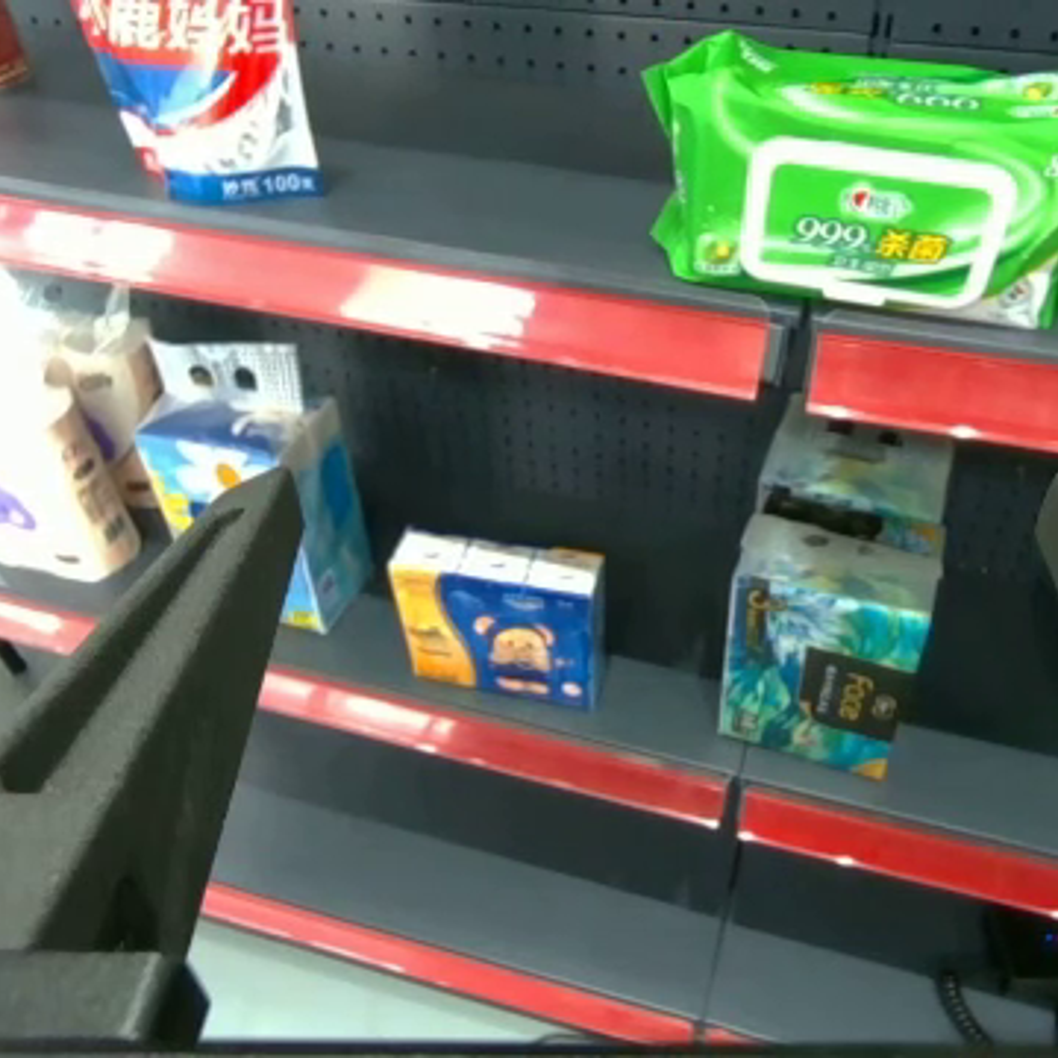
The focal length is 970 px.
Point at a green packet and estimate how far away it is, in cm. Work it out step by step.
Location: (894, 180)
Edges: (886, 307), (909, 64)
Size in pixels = sqrt((909 - 886)**2 + (307 - 64)**2) = 244 px
Actual size ~ 11.0 cm
Distance from the camera = focal length * actual size / size in pixels = 970 * 11.0 / 244 = 43.7 cm
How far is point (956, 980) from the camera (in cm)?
95.6
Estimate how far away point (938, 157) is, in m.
0.42
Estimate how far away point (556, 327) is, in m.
0.50
